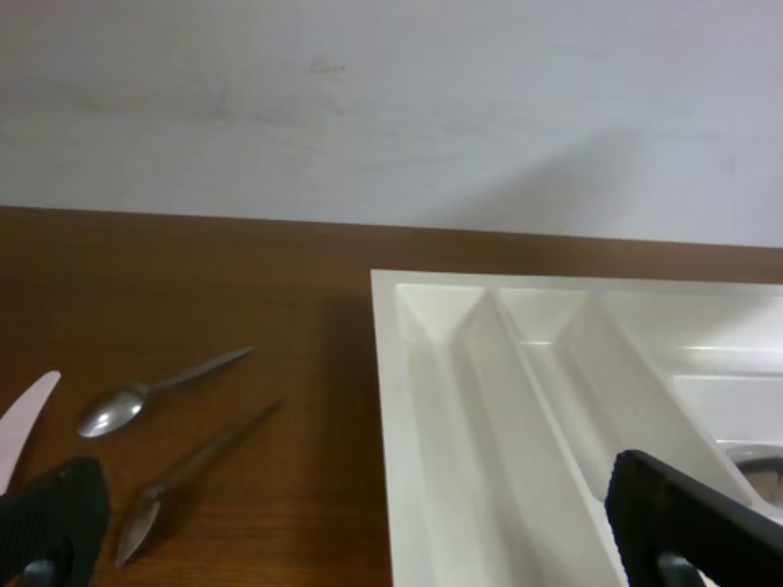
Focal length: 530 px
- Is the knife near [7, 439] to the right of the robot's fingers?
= no
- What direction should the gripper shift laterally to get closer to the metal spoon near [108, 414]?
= left
